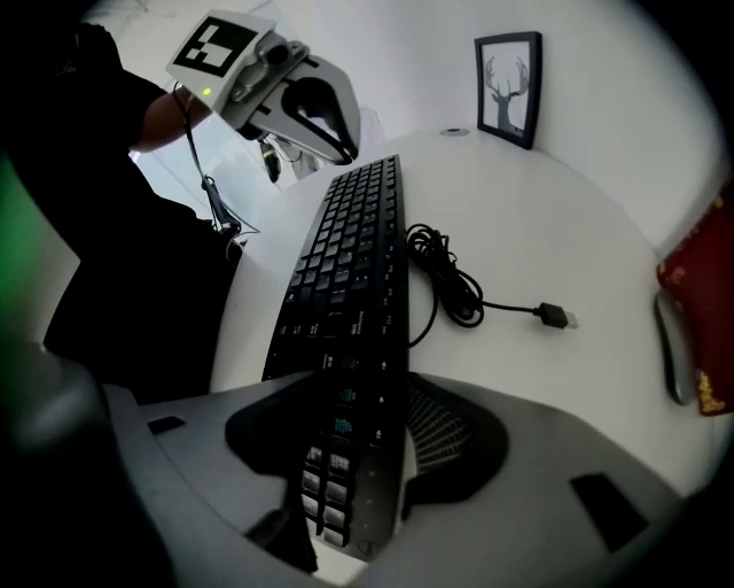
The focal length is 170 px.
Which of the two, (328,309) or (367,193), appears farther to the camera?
(367,193)

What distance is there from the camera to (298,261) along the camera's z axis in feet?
0.524

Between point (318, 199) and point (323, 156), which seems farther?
point (318, 199)

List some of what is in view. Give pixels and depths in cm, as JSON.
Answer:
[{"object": "keyboard", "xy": [351, 300], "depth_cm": 12.5}]

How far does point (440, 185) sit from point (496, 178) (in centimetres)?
7.6

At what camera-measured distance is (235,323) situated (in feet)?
0.700

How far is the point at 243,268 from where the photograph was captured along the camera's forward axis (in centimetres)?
28.5

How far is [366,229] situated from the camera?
0.488ft

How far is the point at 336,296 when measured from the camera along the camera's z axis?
13.0cm

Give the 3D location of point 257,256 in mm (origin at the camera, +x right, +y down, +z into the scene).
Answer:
(-202, -64, 284)

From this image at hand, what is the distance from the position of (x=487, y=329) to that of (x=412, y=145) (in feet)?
1.305

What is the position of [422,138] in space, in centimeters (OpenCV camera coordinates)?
(12.7, -35.0, 31.0)

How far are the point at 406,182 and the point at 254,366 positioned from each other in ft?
1.034

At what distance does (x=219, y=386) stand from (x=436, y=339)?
0.860 ft

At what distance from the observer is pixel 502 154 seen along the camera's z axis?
194 millimetres

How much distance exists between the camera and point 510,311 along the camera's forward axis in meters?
0.103

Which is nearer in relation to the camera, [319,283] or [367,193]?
[319,283]

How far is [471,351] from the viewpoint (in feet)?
0.336
